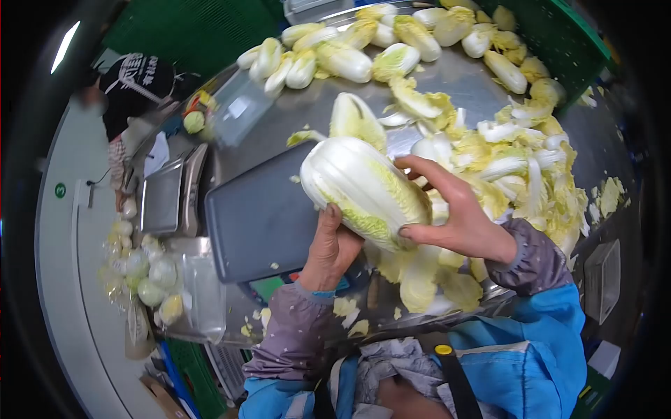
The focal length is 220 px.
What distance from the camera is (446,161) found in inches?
17.43

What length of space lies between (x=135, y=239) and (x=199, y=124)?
2.669ft

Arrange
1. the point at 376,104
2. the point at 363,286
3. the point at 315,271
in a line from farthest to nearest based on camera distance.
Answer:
the point at 376,104, the point at 363,286, the point at 315,271

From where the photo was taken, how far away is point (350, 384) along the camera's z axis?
0.19 meters

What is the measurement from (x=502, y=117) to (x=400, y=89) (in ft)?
0.96

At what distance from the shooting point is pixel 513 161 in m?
0.35

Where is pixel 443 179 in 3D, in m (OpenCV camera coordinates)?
(0.107, -0.033, 0.179)

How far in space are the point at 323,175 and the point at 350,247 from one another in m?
0.11

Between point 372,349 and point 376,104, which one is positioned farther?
point 376,104

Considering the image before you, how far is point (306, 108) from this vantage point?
621 mm

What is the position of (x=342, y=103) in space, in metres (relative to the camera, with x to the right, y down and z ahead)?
(0.036, -0.288, 0.505)

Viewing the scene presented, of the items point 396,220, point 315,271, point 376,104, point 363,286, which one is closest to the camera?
point 396,220

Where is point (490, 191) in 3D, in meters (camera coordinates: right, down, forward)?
(0.370, -0.052, 0.387)

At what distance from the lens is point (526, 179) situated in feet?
1.08

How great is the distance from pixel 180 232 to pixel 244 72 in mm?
684

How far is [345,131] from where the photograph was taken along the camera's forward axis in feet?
1.60

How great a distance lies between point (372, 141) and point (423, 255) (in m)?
0.28

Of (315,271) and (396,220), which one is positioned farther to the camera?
(315,271)

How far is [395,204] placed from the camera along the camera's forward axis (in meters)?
0.22

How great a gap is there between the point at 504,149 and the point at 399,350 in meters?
0.50

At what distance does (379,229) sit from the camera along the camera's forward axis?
0.23 meters

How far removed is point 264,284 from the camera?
1.574ft

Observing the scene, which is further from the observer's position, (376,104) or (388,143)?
(376,104)
